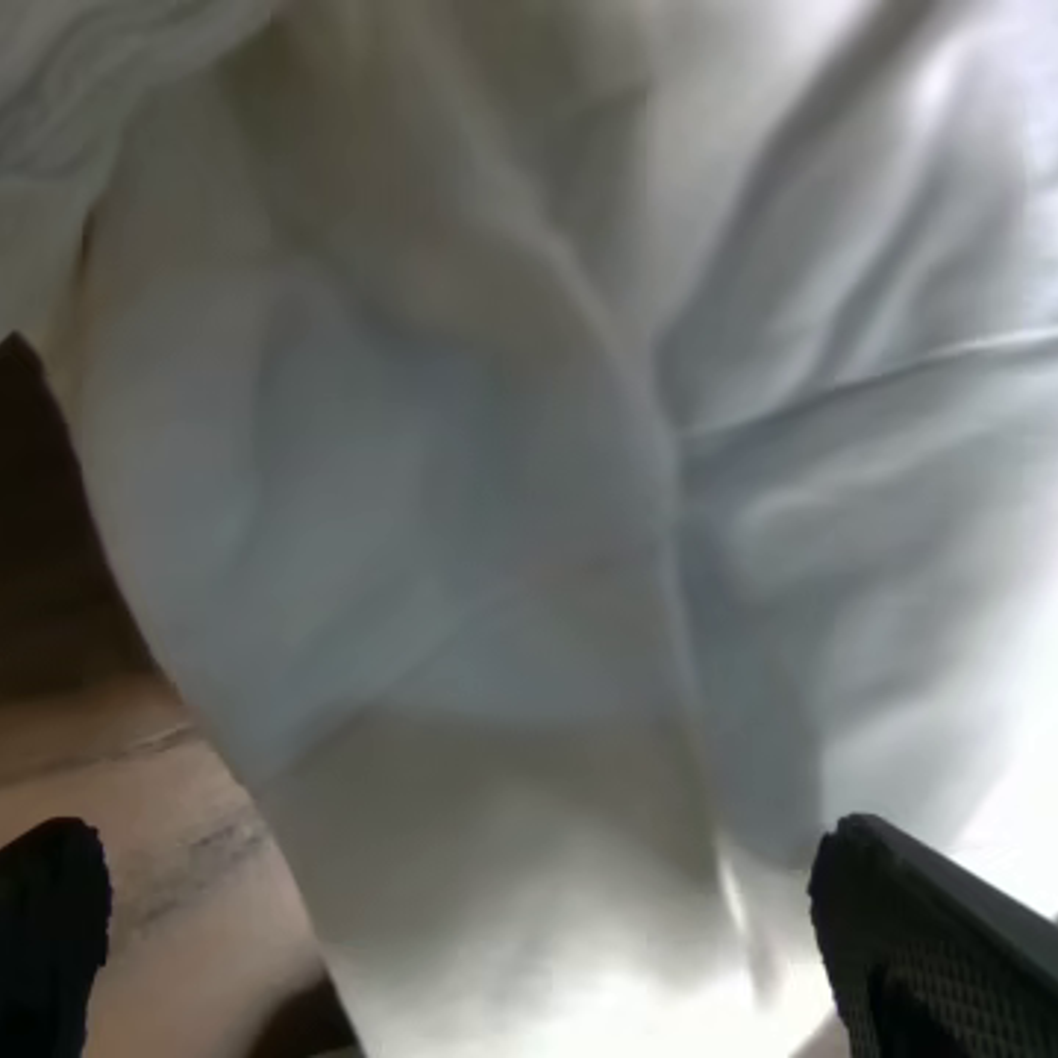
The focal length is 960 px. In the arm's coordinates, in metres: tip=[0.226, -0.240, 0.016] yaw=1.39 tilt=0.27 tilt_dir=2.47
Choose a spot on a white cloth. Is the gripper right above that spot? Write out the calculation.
White cloth: pixel (697, 365)
Going straight down, the gripper lands at: (440, 792)
Error right in the picture ≈ 0.029 m
Error up in the picture ≈ 0.049 m
Picture right, in the arm's axes = (cos(yaw), sin(yaw)) = (cos(1.39), sin(1.39)) = (0.180, 0.984)
Picture up, in the arm's axes = (-sin(yaw), cos(yaw)) = (-0.984, 0.180)
Move = error right × picture right + error up × picture up = 0.029 × (0.180, 0.984) + 0.049 × (-0.984, 0.180) = (-0.043, 0.037) m
New position = tip + move = (0.226, -0.240) + (-0.043, 0.037) = (0.183, -0.203) m
Distance to move = √((-0.043)² + 0.037²) = 0.057 m
Lined up (within 0.02 m)? 0.057 ≥ 0.02, so no
